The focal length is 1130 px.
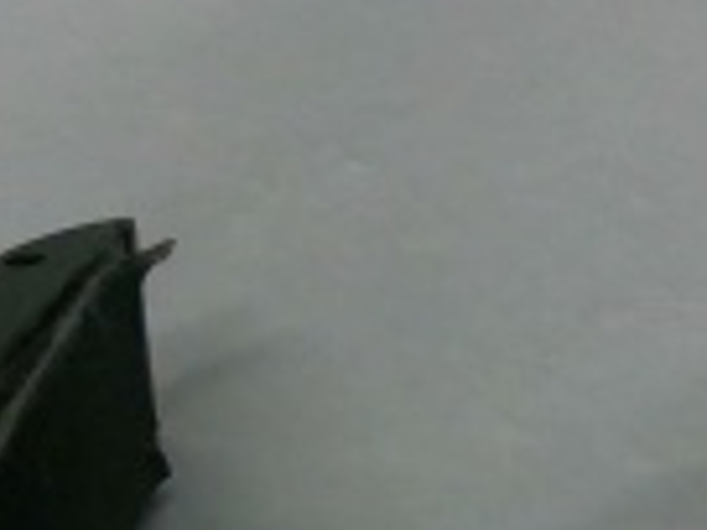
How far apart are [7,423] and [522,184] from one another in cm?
5.9

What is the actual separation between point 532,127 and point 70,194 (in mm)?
47

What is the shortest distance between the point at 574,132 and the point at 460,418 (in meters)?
0.032

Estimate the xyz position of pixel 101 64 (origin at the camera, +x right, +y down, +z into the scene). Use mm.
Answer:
(-26, -21, 122)

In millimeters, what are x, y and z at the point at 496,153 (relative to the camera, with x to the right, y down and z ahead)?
(15, -11, 114)

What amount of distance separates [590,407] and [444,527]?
0.017 meters

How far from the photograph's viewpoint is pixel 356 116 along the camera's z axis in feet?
0.384

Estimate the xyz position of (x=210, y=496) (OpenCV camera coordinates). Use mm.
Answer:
(-12, 20, 104)

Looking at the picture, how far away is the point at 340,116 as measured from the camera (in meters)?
0.117

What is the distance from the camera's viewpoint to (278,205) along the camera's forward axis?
11.4 cm

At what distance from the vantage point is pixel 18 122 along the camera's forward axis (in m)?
0.120

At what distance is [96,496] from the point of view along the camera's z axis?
3.24 inches

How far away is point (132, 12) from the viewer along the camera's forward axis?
0.125 metres

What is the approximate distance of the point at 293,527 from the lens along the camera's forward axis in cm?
10.2

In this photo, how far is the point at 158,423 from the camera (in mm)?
107

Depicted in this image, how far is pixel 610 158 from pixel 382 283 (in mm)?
27

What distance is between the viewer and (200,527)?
10.3 centimetres
